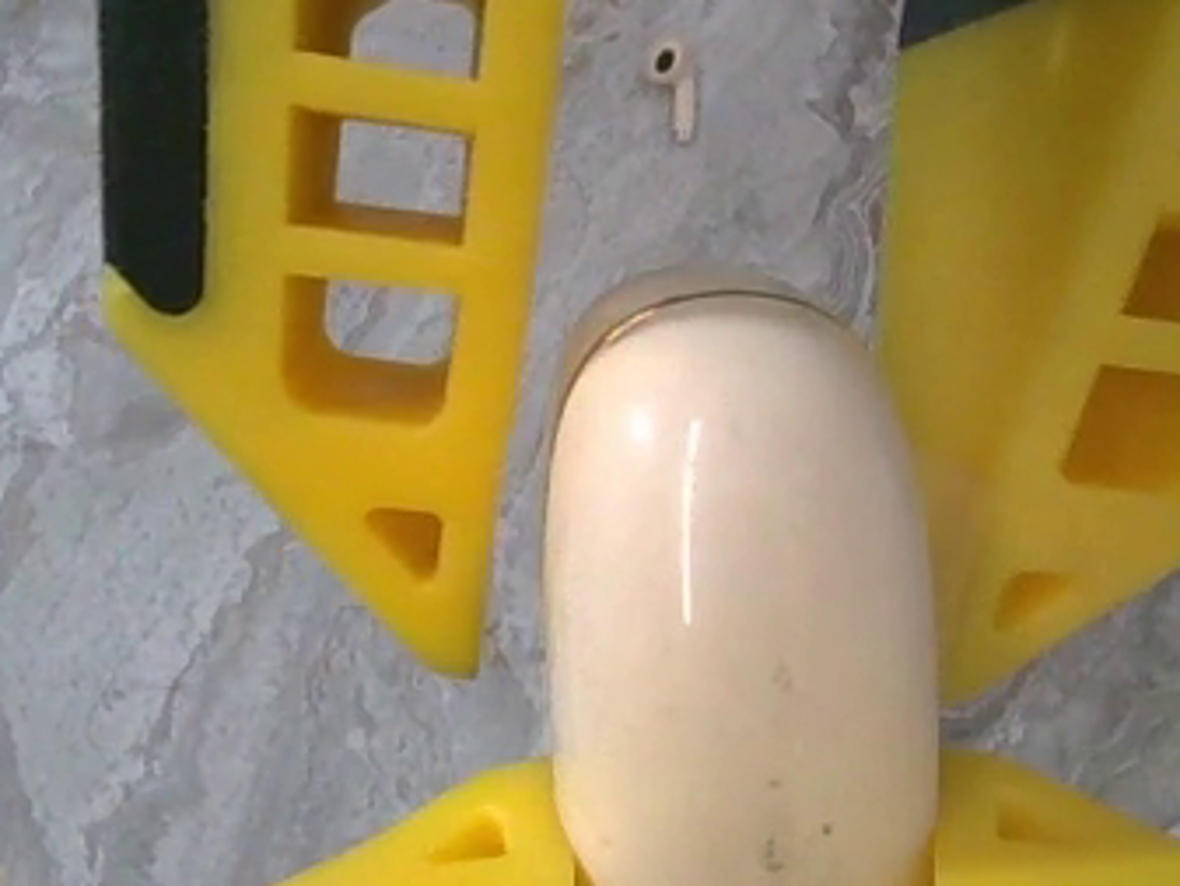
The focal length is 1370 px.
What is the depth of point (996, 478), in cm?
9.5
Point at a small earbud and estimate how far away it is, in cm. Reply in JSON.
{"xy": [677, 110], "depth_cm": 40.6}
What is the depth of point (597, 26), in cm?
41.1
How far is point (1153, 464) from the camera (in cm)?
9.7
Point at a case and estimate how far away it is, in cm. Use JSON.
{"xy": [740, 709], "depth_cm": 7.4}
